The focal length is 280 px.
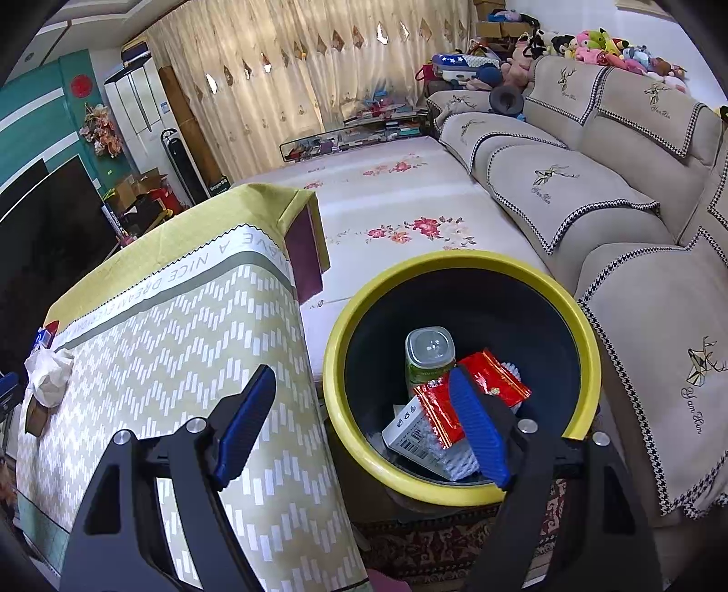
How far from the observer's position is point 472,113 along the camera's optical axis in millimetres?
1343

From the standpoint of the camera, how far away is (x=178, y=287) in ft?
0.879

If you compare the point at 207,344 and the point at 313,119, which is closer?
the point at 207,344

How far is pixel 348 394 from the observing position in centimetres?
22.5

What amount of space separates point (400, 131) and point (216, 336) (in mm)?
2337

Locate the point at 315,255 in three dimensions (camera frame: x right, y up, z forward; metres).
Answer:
(-0.094, 0.088, 0.566)

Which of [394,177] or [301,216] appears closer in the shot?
[301,216]

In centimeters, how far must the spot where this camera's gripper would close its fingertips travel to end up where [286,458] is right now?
8.0

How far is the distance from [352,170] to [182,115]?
6.078ft

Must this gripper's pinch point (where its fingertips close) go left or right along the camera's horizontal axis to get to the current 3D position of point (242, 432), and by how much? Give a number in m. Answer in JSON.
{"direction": "left", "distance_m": 0.038}

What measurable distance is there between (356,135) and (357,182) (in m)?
0.855

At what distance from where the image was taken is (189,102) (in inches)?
72.74

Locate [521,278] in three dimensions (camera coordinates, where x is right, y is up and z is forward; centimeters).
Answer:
(15.8, 2.0, 24.4)

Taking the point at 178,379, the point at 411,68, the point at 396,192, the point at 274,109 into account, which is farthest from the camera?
the point at 274,109

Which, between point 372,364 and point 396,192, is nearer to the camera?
point 372,364

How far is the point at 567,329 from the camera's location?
0.204 meters

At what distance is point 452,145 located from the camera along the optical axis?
1458mm

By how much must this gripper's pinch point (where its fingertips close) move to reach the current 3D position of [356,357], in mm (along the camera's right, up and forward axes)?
(-6, -18, 126)

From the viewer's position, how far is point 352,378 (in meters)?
0.245

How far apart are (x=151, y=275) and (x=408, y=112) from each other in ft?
7.684

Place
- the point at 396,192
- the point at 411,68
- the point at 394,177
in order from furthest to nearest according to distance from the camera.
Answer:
the point at 411,68, the point at 394,177, the point at 396,192

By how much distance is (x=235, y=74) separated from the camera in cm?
177.1

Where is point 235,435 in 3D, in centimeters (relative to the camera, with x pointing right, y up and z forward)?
(-3.8, -4.1, 7.0)

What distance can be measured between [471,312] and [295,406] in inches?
8.50

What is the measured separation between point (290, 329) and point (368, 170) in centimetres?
167.9

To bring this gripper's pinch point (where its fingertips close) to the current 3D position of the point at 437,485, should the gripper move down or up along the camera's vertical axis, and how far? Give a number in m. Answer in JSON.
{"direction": "down", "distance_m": 0.082}

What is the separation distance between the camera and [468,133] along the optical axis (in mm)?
1223
